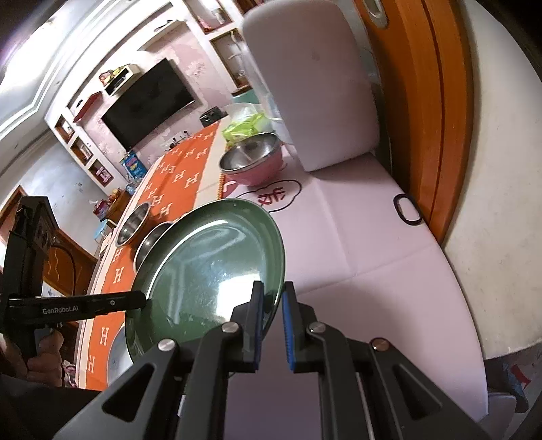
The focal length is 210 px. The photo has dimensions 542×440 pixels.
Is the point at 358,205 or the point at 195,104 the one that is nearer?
the point at 358,205

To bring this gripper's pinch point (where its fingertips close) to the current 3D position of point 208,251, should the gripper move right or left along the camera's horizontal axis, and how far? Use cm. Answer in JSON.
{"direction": "left", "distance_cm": 5.8}

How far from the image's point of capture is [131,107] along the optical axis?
1575mm

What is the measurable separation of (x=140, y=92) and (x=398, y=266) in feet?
8.29

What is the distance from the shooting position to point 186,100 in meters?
1.69

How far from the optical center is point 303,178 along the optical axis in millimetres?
343

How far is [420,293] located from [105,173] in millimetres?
3204

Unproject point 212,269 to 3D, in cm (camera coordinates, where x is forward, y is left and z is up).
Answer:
(16.4, 4.9, -3.0)

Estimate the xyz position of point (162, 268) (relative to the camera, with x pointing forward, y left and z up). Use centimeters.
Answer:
(19.9, 11.8, -3.9)

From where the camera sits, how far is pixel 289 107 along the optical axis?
0.764 feet

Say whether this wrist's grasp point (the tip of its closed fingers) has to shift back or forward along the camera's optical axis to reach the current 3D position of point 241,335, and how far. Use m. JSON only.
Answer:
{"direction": "back", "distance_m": 0.054}

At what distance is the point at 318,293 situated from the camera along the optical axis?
0.21m

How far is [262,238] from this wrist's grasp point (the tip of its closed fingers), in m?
0.04

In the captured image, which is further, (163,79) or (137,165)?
(137,165)

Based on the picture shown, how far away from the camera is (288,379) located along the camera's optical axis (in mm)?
167

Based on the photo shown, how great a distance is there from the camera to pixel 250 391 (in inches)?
6.71

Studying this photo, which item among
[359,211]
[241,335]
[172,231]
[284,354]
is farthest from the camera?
[359,211]

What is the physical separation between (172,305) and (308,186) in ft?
0.85

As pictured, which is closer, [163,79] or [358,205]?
[358,205]

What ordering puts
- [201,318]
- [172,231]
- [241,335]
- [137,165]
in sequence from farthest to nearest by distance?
[137,165] → [172,231] → [201,318] → [241,335]

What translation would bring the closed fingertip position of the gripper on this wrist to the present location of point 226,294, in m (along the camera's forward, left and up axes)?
(0.016, 0.035, -0.009)

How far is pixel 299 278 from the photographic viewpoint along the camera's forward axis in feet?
0.77

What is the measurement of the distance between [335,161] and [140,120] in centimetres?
242.3

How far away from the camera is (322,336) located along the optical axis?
0.07 metres

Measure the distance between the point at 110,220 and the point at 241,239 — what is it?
2802mm

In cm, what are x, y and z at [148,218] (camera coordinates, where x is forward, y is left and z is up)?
(44.2, 30.3, 3.6)

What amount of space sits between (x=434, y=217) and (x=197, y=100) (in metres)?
2.30
